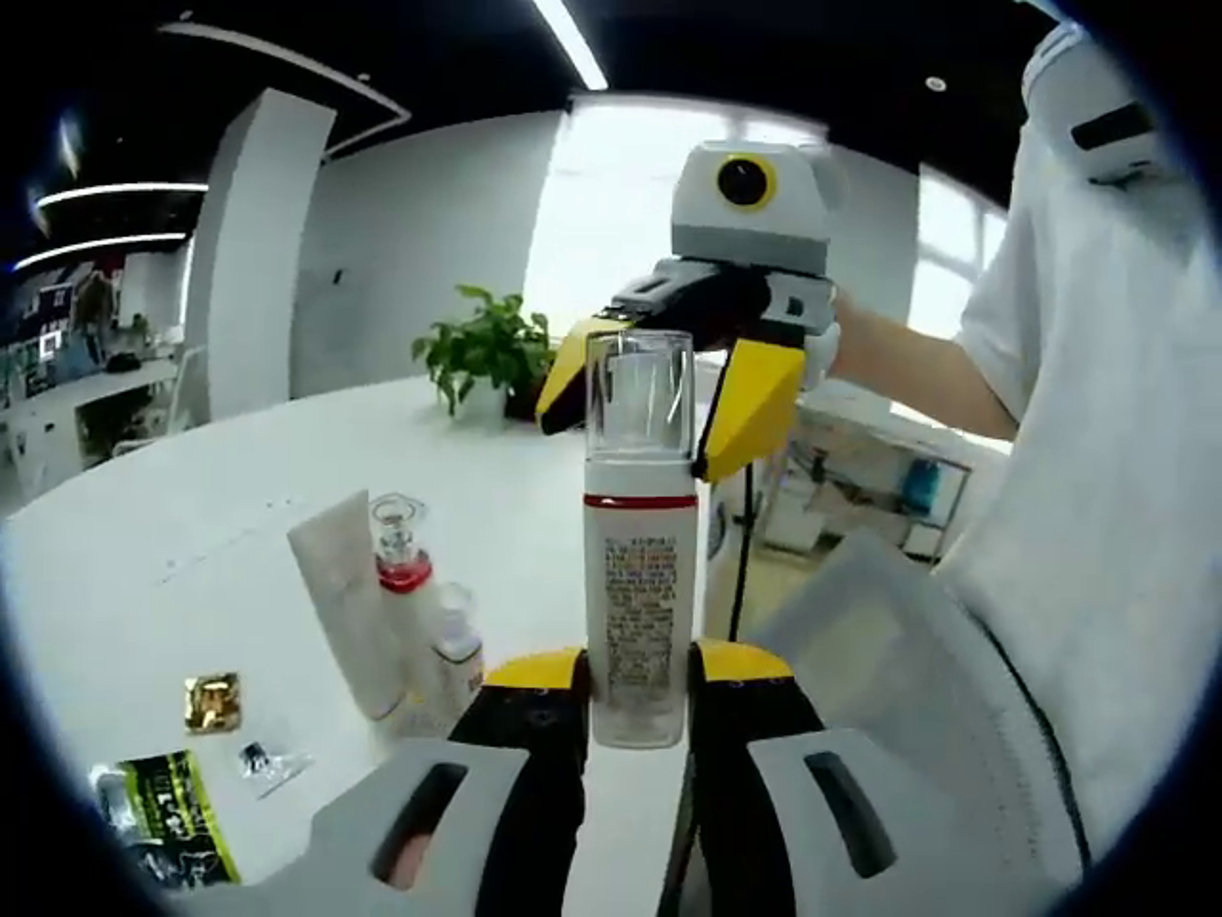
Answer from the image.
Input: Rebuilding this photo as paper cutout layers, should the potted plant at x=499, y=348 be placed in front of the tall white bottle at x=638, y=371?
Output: no
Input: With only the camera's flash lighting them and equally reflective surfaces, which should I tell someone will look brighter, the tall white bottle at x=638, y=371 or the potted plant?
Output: the tall white bottle
